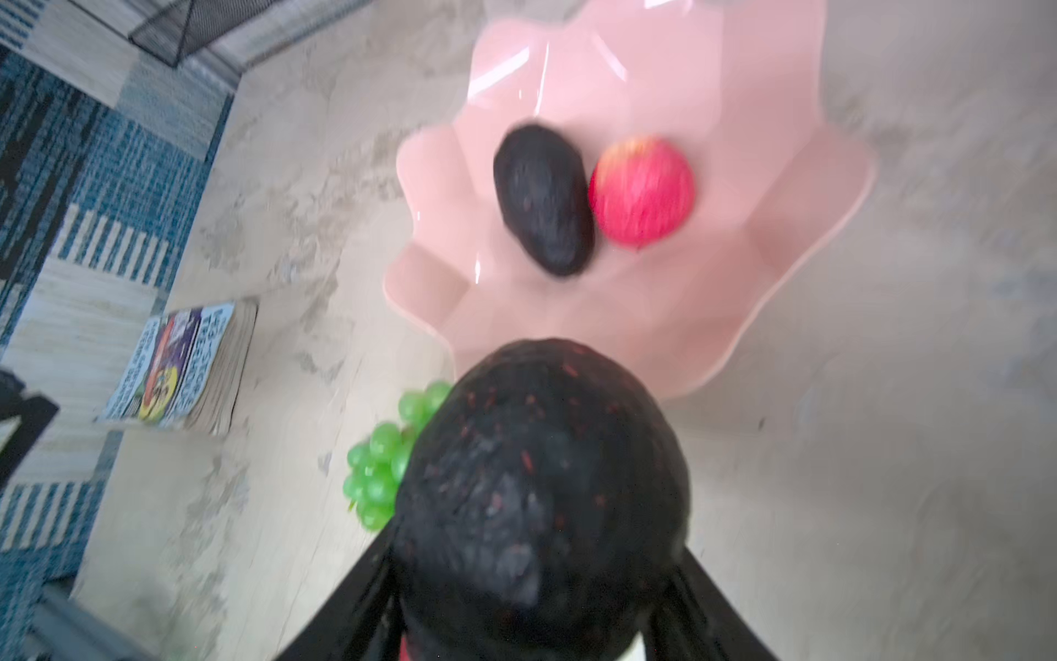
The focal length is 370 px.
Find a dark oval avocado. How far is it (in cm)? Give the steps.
Position in the image: (537, 166)
Edges: (500, 209), (587, 192)
Size in pixels = √((587 - 500)² + (209 - 192)²) = 89 px
Actual size ≈ 5.2 cm
Distance = focal length · actual size / size in pixels = 370 · 5.2 / 89 = 21.6 cm
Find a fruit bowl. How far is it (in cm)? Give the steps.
Position in the image: (702, 74)
Edges: (406, 199), (862, 199)
Size in pixels = 862 - 406 = 456 px
Actual size ≈ 24.4 cm
Distance = focal length · actual size / size in pixels = 370 · 24.4 / 456 = 19.8 cm
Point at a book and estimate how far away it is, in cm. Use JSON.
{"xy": [178, 386], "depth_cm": 38.3}
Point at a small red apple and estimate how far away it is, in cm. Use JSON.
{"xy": [640, 194], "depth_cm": 19.3}
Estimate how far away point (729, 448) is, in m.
0.192
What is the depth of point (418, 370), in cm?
29.1
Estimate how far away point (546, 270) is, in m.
0.232
